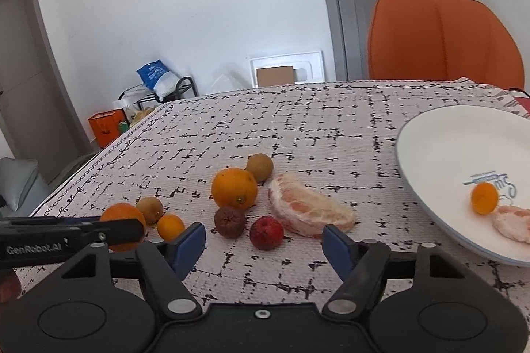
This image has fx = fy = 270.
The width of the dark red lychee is 2.5 centimetres.
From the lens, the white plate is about 22.6 centimetres away.
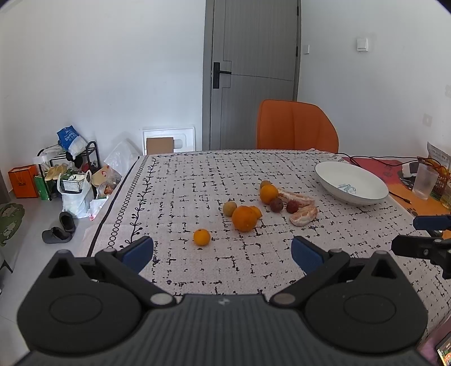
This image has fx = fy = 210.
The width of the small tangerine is 2.7 centimetres.
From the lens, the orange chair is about 99.1 centimetres away.
